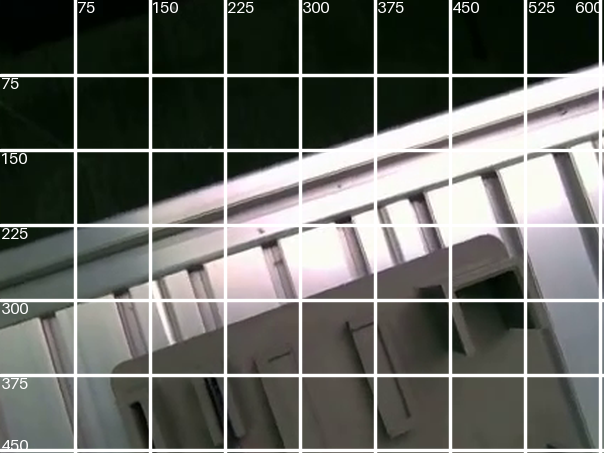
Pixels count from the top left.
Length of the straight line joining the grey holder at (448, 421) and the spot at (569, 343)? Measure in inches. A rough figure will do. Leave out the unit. 3
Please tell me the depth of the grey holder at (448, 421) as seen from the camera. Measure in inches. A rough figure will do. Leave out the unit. 10
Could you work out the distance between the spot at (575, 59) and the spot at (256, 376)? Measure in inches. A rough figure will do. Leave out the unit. 43
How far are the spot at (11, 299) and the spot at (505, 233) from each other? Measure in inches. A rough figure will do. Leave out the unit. 10
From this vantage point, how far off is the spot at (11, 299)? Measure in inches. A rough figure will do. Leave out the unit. 11
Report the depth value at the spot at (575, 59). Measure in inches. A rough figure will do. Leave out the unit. 44
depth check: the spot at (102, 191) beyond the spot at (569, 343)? Yes
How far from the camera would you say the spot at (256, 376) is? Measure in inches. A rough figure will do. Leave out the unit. 11
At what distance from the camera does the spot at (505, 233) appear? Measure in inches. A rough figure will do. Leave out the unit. 11
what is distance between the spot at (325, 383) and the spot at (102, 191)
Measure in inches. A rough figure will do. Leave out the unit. 36
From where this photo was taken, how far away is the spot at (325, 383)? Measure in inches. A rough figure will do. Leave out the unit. 11
